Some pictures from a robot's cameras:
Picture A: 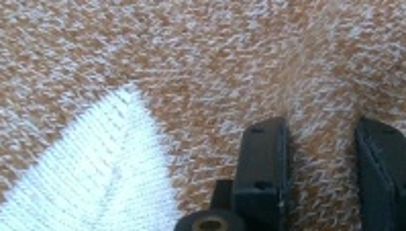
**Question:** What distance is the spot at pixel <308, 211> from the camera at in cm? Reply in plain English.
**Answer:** The z-distance from the camera to the spot at pixel <308, 211> is 8.3 centimeters.

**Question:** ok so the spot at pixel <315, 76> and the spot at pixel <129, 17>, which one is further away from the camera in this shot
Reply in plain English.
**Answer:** For the spot at pixel <315, 76> versus the spot at pixel <129, 17>, the deeper object is the spot at pixel <129, 17>.

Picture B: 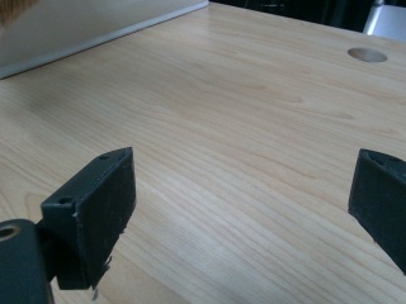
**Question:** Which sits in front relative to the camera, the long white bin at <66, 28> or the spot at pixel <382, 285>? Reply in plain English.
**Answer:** Comparing the long white bin at <66, 28> with the spot at pixel <382, 285>, the nearer to the camera is the spot at pixel <382, 285>.

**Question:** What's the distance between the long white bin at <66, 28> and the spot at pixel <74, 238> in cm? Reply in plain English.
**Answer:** distance from the long white bin at <66, 28> to the spot at pixel <74, 238> is roughly 34.8 centimeters

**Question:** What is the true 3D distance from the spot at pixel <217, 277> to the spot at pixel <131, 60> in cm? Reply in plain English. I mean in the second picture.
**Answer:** As the crow flies, the spot at pixel <217, 277> to the spot at pixel <131, 60> is 28.6 centimeters.

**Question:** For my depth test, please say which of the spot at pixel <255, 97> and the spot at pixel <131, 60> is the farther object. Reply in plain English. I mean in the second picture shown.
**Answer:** Between the spot at pixel <131, 60> and the spot at pixel <255, 97>, the one that lies farther from the camera is the spot at pixel <131, 60>.

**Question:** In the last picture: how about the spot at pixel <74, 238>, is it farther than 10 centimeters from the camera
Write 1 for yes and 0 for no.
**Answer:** 0

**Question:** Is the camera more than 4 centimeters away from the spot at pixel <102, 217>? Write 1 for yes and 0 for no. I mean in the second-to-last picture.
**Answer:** 1

